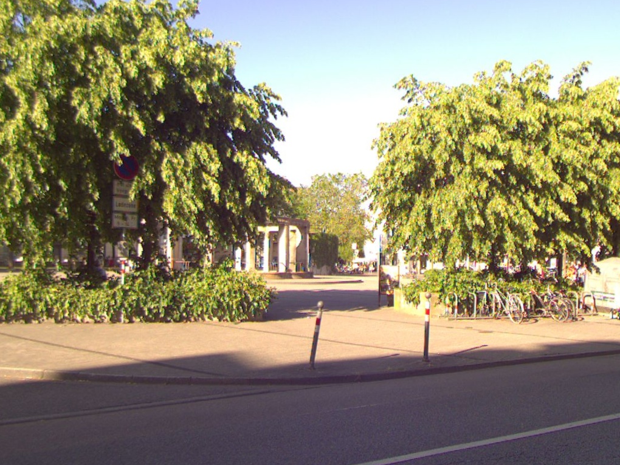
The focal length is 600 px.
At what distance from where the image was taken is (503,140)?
51.6 ft

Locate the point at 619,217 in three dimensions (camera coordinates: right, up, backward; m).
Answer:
(8.98, 0.43, -16.88)

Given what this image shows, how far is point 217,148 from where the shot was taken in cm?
1427

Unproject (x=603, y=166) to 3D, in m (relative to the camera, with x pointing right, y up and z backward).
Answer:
(8.64, 1.88, -17.21)

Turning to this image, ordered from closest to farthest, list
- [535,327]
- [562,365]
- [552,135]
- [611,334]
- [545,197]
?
[562,365] < [611,334] < [535,327] < [545,197] < [552,135]

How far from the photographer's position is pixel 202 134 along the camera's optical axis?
45.6ft

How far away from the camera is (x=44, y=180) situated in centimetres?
1288

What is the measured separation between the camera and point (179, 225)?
14.3m

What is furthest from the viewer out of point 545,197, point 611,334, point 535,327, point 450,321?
point 545,197

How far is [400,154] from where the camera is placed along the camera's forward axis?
1625cm

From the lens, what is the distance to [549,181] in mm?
15991

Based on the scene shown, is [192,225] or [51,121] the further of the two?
[192,225]

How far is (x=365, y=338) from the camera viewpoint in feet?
37.1

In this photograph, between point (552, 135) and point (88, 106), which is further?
point (552, 135)

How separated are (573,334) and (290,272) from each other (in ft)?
78.5

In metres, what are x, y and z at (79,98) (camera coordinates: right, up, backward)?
(-4.55, 2.54, -12.30)

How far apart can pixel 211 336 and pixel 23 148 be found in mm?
5215

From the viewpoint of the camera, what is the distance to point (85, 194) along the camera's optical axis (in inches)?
515

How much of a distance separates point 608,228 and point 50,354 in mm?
17396

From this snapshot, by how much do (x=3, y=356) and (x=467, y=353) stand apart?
713cm

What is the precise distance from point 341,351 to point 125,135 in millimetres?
6906

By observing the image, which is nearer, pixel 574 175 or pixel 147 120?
pixel 147 120

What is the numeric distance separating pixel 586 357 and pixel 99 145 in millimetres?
10395
